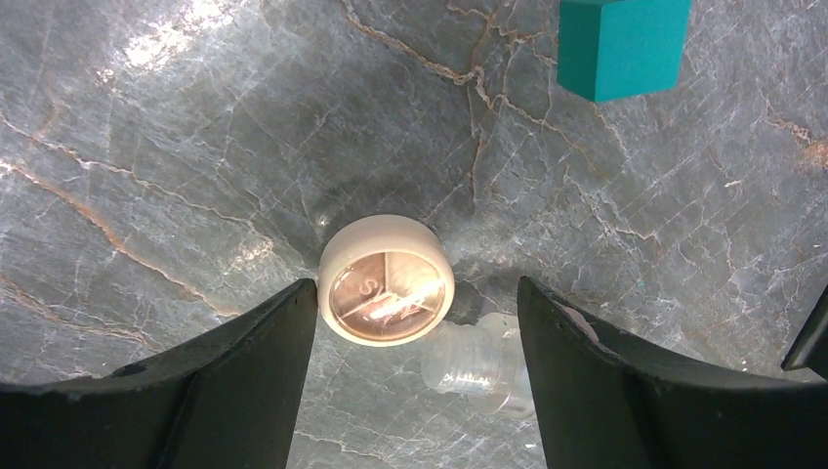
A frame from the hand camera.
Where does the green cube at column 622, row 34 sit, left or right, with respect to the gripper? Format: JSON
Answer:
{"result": "right"}
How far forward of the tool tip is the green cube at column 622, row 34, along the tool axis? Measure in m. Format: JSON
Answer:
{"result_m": 0.028}
